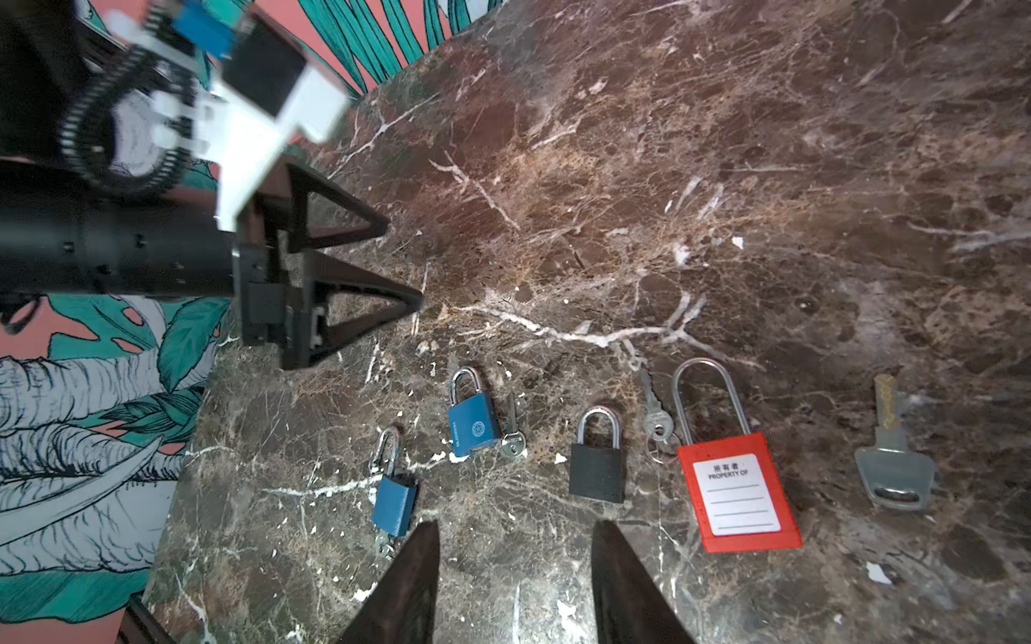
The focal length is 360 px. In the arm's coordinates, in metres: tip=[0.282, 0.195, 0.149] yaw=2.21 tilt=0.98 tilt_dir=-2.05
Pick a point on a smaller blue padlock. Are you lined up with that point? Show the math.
Smaller blue padlock: at (395, 499)
Where the gripper would land, going straight down: (643, 511)
Error right in the picture ≈ -0.188 m
Error up in the picture ≈ 0.004 m
Picture right, in the arm's axes = (cos(yaw), sin(yaw)) = (cos(2.21), sin(2.21)) = (-0.597, 0.803)
Picture up, in the arm's axes = (-sin(yaw), cos(yaw)) = (-0.803, -0.597)
Move = error right × picture right + error up × picture up = -0.188 × (-0.597, 0.803) + 0.004 × (-0.803, -0.597) = (0.109, -0.153) m
Goal = tip + move = (0.282, 0.195) + (0.109, -0.153) = (0.391, 0.042) m
Distance to move = √(0.109² + (-0.153)²) = 0.188 m
Lined up (within 0.02 m)? 0.188 ≥ 0.02, so no
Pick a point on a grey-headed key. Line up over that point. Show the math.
Grey-headed key: at (893, 468)
Where the gripper would land, going straight down: (643, 511)
Error right in the picture ≈ 0.109 m
Error up in the picture ≈ 0.019 m
Picture right, in the arm's axes = (cos(yaw), sin(yaw)) = (cos(2.21), sin(2.21)) = (-0.597, 0.803)
Picture up, in the arm's axes = (-sin(yaw), cos(yaw)) = (-0.803, -0.597)
Move = error right × picture right + error up × picture up = 0.109 × (-0.597, 0.803) + 0.019 × (-0.803, -0.597) = (-0.080, 0.076) m
Goal = tip + move = (0.282, 0.195) + (-0.080, 0.076) = (0.202, 0.271) m
Distance to move = √((-0.080)² + 0.076²) = 0.110 m
Lined up already (within 0.02 m)? 0.110 ≥ 0.02, so no
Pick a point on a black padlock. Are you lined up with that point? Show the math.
Black padlock: at (596, 471)
Where the gripper would land, going straight down: (643, 511)
Error right in the picture ≈ -0.020 m
Error up in the picture ≈ 0.020 m
Picture right, in the arm's axes = (cos(yaw), sin(yaw)) = (cos(2.21), sin(2.21)) = (-0.597, 0.803)
Picture up, in the arm's axes = (-sin(yaw), cos(yaw)) = (-0.803, -0.597)
Move = error right × picture right + error up × picture up = -0.020 × (-0.597, 0.803) + 0.020 × (-0.803, -0.597) = (-0.004, -0.028) m
Goal = tip + move = (0.282, 0.195) + (-0.004, -0.028) = (0.278, 0.167) m
Distance to move = √((-0.004)² + (-0.028)²) = 0.028 m
Lined up (within 0.02 m)? 0.028 ≥ 0.02, so no
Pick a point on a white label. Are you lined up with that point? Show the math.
White label: at (739, 490)
Where the gripper would land, going straight down: (643, 511)
Error right in the picture ≈ 0.051 m
Error up in the picture ≈ 0.011 m
Picture right, in the arm's axes = (cos(yaw), sin(yaw)) = (cos(2.21), sin(2.21)) = (-0.597, 0.803)
Picture up, in the arm's axes = (-sin(yaw), cos(yaw)) = (-0.803, -0.597)
Move = error right × picture right + error up × picture up = 0.051 × (-0.597, 0.803) + 0.011 × (-0.803, -0.597) = (-0.039, 0.034) m
Goal = tip + move = (0.282, 0.195) + (-0.039, 0.034) = (0.243, 0.229) m
Distance to move = √((-0.039)² + 0.034²) = 0.052 m
Lined up (within 0.02 m)? 0.052 ≥ 0.02, so no
